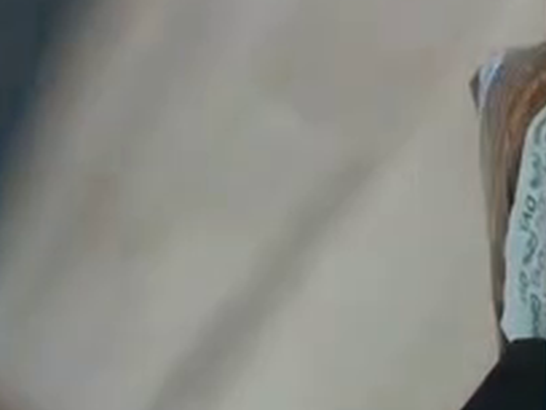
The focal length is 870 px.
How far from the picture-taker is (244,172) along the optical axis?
29.0 centimetres

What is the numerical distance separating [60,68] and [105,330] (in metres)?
0.090

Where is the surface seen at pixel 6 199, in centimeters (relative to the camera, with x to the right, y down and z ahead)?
(-8.6, -0.1, 31.8)

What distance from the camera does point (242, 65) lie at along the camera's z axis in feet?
0.928

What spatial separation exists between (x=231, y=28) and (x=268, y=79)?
1.9cm

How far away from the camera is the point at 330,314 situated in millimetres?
292

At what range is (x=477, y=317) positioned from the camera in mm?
276

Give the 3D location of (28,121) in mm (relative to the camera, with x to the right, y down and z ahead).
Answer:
(-77, -27, 309)

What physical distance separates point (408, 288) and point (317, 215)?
38 mm

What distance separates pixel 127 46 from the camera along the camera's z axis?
29.3 centimetres

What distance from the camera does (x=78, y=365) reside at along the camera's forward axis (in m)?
0.325

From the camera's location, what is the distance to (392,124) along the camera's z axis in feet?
0.891

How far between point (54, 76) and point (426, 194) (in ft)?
0.414

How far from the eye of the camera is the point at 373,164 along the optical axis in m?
0.276

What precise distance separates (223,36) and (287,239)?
0.221ft

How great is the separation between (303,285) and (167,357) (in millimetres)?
57

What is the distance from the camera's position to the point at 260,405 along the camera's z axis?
1.008 feet

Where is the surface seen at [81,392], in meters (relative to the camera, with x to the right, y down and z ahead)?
(-0.065, 0.067, 0.328)
